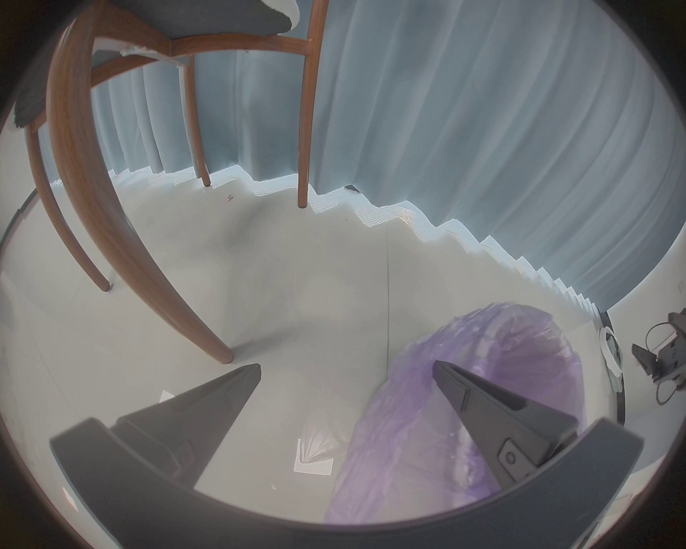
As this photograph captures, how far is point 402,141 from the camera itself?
37.2 centimetres

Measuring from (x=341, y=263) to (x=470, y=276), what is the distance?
427mm

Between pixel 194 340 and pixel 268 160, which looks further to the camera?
pixel 268 160

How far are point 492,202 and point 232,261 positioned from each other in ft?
2.74

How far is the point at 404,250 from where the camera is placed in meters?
0.50

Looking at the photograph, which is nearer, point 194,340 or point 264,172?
point 194,340

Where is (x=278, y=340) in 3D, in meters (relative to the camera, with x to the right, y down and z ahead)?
(-0.112, 0.114, 0.302)

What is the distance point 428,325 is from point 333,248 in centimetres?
28.5

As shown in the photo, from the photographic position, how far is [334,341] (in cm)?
32.2

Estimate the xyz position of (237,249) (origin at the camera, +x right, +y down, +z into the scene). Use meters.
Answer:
(-0.242, -0.059, 0.388)

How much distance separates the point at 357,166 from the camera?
49.7 centimetres

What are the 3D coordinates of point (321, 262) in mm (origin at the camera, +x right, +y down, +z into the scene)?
(-48, -27, 415)

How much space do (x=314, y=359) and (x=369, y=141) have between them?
21.44 inches

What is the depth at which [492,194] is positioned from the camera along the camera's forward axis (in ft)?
1.67

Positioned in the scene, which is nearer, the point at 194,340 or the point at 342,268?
the point at 194,340

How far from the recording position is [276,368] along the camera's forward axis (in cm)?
27.5

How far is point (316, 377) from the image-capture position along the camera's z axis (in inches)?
11.07

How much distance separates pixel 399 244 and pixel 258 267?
0.37 metres

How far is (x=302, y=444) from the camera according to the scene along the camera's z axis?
0.711ft

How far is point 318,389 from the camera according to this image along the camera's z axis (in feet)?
0.89

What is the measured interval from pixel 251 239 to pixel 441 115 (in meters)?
0.55

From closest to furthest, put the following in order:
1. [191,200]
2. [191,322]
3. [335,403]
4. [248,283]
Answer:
[191,322] → [335,403] → [248,283] → [191,200]

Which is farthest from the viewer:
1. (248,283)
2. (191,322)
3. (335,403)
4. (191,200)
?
(191,200)
